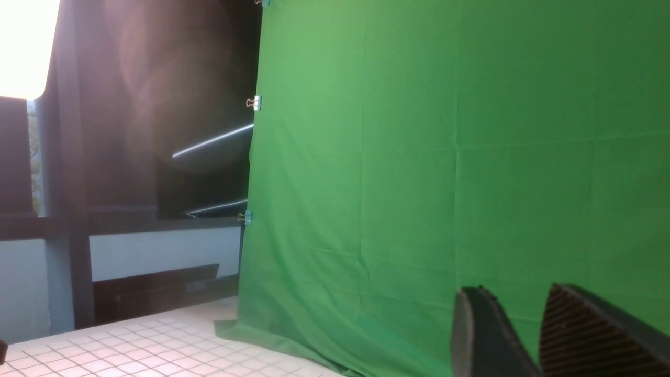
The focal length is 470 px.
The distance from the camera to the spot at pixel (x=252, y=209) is 1.04 m.
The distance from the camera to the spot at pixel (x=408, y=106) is 0.80 m.
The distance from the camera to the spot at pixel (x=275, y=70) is 1.01 m.
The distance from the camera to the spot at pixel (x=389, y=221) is 0.82 m.
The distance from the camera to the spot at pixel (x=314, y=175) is 0.94 m.
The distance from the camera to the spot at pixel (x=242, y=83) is 1.44 m.
